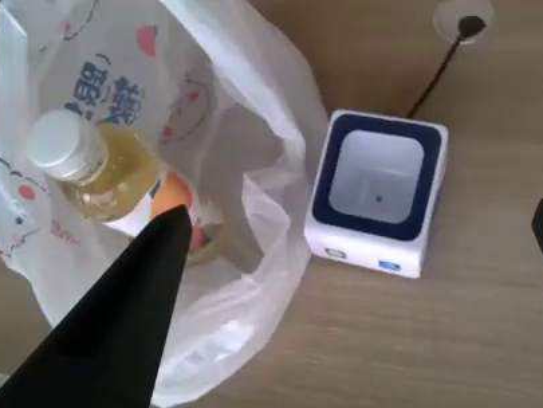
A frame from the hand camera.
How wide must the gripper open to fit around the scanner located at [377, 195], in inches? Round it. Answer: 4
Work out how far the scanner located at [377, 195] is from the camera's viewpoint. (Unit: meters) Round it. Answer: 0.33
